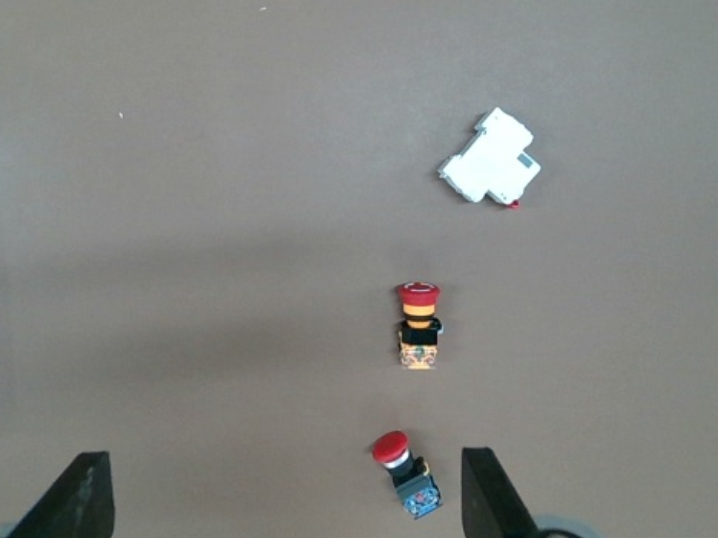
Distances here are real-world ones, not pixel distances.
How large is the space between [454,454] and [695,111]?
398 millimetres

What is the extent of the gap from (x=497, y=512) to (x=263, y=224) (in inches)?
18.49

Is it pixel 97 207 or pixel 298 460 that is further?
pixel 298 460

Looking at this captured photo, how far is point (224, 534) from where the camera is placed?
61.5 centimetres

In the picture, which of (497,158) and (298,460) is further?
(298,460)

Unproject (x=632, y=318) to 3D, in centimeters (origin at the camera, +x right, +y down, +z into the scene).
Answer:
(26.3, 4.7, 58.7)

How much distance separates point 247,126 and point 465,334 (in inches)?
11.40

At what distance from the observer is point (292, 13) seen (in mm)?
535

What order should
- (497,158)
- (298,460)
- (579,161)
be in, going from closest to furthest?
(497,158) < (579,161) < (298,460)

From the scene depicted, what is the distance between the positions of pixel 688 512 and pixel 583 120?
40.6cm

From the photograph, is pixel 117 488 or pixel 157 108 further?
pixel 117 488

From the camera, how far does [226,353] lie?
58.5 cm

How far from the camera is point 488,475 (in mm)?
134

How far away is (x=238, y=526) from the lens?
614 mm

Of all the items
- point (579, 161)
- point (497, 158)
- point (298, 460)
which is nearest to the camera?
point (497, 158)

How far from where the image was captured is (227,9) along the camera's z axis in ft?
1.75

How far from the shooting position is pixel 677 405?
601mm

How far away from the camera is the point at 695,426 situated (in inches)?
23.82

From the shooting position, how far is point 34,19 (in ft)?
1.74

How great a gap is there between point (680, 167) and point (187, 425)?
53.7 cm

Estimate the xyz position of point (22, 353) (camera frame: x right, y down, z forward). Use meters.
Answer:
(-0.340, 0.085, 0.582)

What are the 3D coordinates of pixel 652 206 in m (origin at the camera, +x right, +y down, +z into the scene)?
(0.276, -0.060, 0.570)

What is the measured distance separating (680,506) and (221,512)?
462mm
